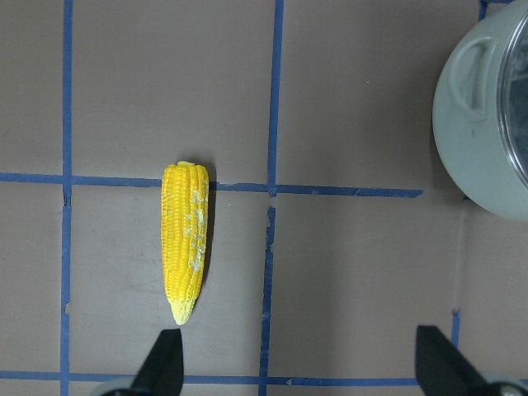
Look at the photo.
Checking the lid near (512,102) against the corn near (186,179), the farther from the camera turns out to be the corn.
